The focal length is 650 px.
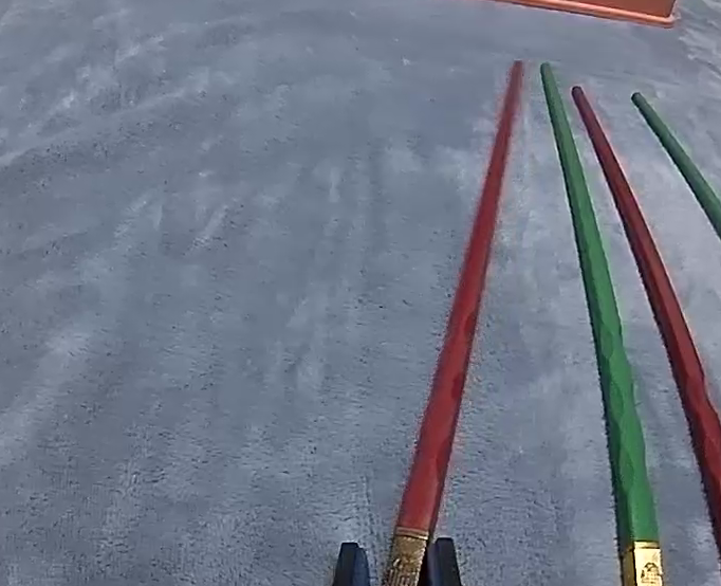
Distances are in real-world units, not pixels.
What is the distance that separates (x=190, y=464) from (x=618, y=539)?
9.5cm

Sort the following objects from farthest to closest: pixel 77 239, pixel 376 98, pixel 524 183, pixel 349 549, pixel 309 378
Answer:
pixel 376 98
pixel 524 183
pixel 77 239
pixel 309 378
pixel 349 549

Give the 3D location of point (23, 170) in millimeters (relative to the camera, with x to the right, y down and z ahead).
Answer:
(-113, -44, 197)

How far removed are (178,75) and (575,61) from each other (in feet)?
0.551

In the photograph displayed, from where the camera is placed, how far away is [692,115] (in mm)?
251

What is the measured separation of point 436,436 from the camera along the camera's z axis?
141 mm

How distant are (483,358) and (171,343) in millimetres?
76

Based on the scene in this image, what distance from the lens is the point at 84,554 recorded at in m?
0.118

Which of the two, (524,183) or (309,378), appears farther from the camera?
(524,183)

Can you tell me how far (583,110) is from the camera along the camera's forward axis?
0.237m

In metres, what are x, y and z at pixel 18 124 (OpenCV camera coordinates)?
(-0.128, -0.067, 0.216)

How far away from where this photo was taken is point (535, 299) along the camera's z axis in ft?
0.557

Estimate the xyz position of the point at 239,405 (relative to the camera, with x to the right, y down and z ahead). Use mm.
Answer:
(-27, 25, 143)

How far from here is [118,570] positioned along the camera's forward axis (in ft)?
0.382

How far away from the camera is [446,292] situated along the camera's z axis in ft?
0.556

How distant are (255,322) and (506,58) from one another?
172 millimetres

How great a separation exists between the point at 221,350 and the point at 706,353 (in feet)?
0.427

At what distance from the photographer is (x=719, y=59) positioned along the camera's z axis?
0.300 metres

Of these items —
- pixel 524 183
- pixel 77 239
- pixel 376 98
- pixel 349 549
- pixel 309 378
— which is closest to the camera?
pixel 349 549

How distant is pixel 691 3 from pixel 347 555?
0.410 metres

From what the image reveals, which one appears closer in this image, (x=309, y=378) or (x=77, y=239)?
(x=309, y=378)

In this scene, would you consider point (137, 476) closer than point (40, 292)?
Yes

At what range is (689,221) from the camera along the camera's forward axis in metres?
0.201
